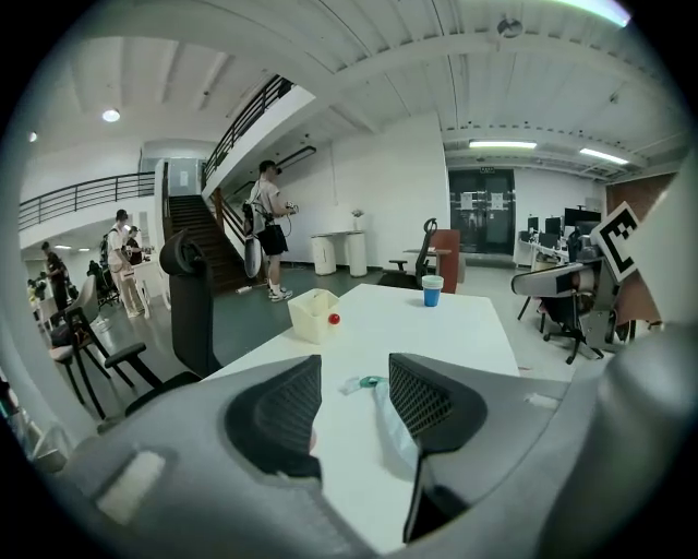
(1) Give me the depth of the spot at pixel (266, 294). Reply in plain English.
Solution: The estimated depth of the spot at pixel (266, 294) from the camera is 2.28 m.
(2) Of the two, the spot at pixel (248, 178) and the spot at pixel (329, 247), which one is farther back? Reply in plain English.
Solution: Given the spot at pixel (248, 178) and the spot at pixel (329, 247), the farther one from the lens is the spot at pixel (248, 178).
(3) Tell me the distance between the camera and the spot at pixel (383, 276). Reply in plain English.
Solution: The camera is separated from the spot at pixel (383, 276) by 2.10 m.
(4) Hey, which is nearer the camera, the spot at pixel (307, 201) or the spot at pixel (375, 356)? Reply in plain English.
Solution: Of the spot at pixel (307, 201) and the spot at pixel (375, 356), the camera is closer to the spot at pixel (375, 356).
